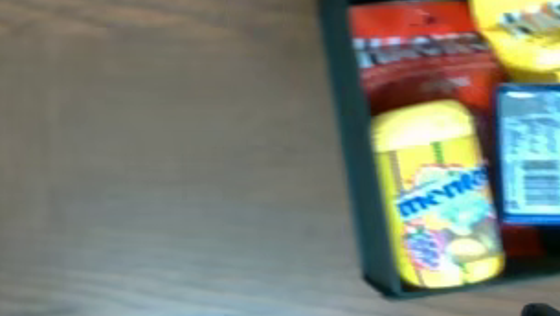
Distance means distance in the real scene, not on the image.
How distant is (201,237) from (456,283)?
160mm

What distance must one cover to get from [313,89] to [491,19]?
0.116 metres

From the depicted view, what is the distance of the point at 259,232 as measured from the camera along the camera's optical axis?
1.283 feet

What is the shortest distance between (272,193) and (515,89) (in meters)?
0.158

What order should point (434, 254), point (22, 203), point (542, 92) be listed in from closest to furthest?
1. point (434, 254)
2. point (542, 92)
3. point (22, 203)

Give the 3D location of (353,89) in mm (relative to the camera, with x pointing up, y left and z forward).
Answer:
(38, -40, 333)

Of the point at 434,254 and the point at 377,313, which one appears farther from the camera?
the point at 377,313

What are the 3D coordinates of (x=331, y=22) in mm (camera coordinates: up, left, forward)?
(82, -30, 363)

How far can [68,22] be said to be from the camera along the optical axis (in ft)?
1.294

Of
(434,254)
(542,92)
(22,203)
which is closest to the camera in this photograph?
(434,254)

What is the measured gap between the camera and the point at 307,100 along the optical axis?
398 mm

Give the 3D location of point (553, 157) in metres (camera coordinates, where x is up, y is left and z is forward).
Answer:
(0.001, -0.146, 0.335)

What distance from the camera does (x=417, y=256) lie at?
0.311m

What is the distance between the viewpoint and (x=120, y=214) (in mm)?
388

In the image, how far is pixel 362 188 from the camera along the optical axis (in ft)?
1.181

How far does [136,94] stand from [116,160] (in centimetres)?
4.6

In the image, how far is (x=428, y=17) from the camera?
14.66 inches

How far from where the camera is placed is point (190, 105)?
1.294 ft

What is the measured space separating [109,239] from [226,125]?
107 mm

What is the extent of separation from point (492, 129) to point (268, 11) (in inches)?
6.31

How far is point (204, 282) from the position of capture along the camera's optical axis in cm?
38.7

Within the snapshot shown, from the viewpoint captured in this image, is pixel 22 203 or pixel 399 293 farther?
pixel 22 203
